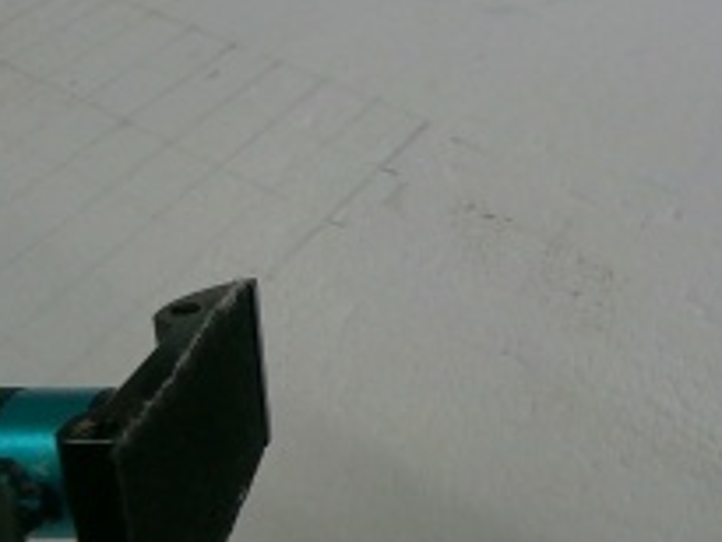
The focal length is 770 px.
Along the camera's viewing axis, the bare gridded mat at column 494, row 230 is 0.196 metres out.
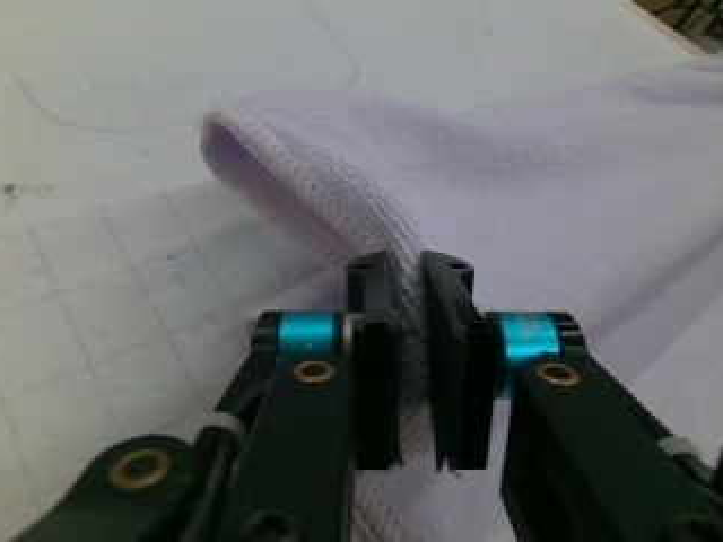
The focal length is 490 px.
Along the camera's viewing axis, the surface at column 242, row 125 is 0.109 metres out.
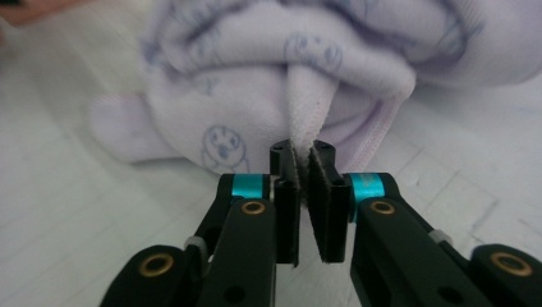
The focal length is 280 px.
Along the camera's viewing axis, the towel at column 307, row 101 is 0.099 metres out.
